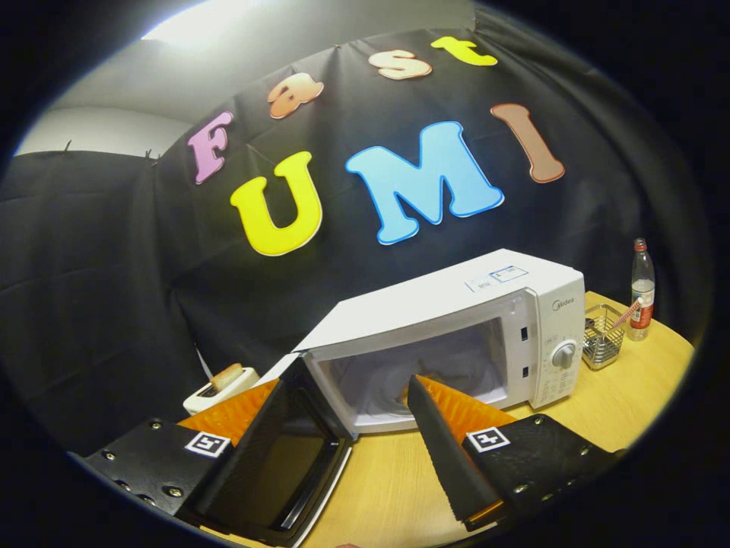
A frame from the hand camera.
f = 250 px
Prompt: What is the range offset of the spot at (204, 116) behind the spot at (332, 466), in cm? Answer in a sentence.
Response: The camera's distance to the spot at (204, 116) is greater than its distance to the spot at (332, 466) by 46.8 centimetres.

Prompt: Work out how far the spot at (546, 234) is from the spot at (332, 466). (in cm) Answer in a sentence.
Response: The spot at (332, 466) lies at a distance from the spot at (546, 234) of about 72.1 centimetres.

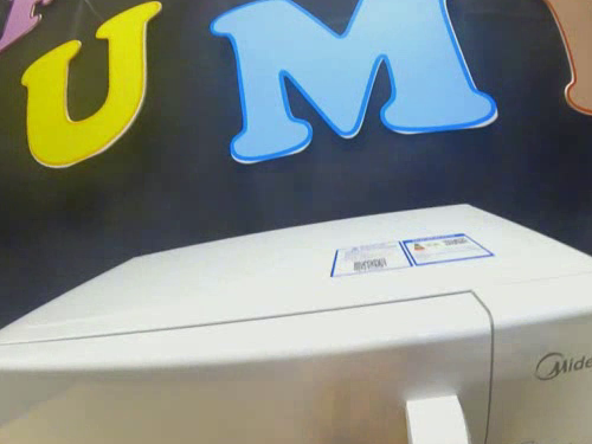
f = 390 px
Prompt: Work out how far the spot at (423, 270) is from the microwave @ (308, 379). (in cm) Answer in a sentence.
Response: The microwave @ (308, 379) lies at a distance from the spot at (423, 270) of about 8.0 centimetres.

